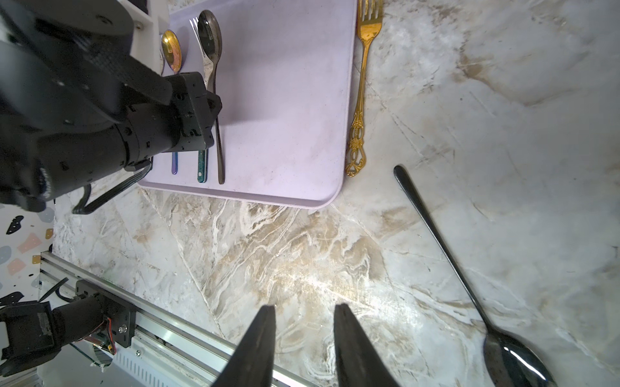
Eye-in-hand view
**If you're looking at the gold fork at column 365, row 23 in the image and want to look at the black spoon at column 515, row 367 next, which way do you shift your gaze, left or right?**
right

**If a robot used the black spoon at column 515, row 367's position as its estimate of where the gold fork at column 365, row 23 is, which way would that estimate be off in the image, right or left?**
right

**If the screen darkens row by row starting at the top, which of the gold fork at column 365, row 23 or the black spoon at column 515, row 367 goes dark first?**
the gold fork

